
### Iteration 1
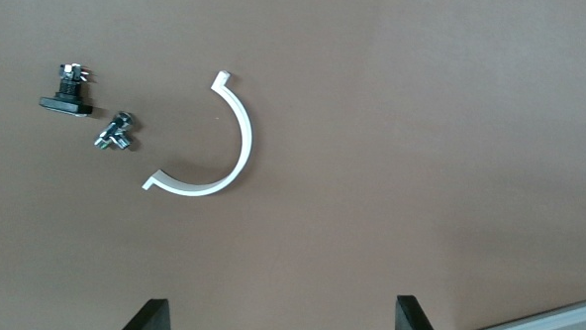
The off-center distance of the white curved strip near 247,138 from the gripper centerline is 2.8 in to the left.
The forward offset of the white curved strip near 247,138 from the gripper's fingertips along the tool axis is 13.8 in.

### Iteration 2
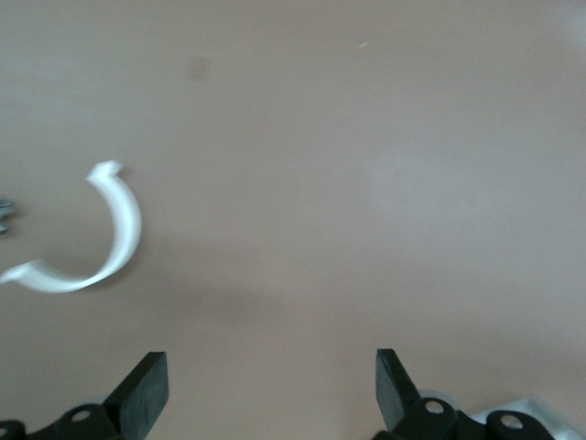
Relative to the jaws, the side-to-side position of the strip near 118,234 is 8.8 in to the left.
